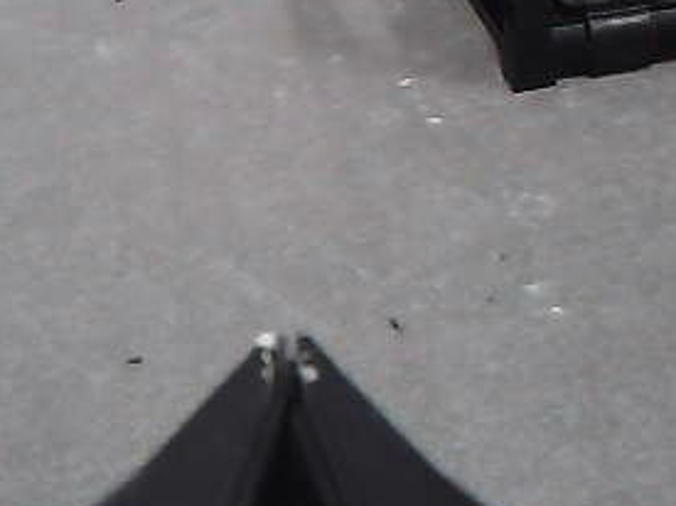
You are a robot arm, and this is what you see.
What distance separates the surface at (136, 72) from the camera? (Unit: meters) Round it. approximately 0.44 metres
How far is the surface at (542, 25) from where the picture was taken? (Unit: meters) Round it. approximately 0.40 metres
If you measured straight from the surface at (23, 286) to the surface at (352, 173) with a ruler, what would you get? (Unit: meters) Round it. approximately 0.11 metres
